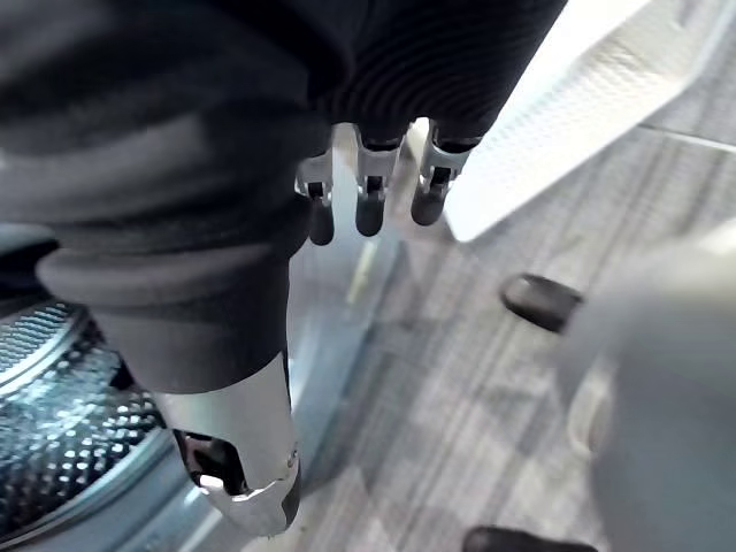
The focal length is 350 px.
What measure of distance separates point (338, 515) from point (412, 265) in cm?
47.8

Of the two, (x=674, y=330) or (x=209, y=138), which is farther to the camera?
(x=674, y=330)

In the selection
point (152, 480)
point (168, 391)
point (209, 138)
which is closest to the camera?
point (209, 138)

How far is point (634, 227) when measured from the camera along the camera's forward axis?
51.7cm

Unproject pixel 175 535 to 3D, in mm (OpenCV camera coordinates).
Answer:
(-195, 263, 369)

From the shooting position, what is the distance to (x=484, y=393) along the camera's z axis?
0.575m

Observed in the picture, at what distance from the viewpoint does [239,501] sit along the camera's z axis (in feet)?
0.273

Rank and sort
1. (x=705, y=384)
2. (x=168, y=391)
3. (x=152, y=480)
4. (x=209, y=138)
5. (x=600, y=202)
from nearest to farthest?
(x=209, y=138), (x=168, y=391), (x=705, y=384), (x=152, y=480), (x=600, y=202)

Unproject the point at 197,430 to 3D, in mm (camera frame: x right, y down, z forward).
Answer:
(-33, 29, 71)

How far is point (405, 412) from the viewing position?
2.018 feet

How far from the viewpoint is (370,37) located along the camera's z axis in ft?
0.193

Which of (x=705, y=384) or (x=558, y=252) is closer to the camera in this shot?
(x=705, y=384)

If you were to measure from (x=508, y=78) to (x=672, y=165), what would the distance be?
60.4 cm

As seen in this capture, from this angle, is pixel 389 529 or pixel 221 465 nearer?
pixel 221 465

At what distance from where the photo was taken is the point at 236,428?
2.87 inches

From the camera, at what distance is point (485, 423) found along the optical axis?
572mm

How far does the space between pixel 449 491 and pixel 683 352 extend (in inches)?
20.75

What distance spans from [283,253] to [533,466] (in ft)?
2.084

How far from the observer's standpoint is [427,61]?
0.067 meters

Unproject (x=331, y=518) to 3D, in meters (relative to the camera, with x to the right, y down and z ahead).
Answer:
(-0.050, 0.424, 0.642)

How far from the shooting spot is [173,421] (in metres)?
0.071

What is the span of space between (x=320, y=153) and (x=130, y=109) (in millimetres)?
92

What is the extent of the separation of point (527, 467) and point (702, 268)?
50.3 centimetres
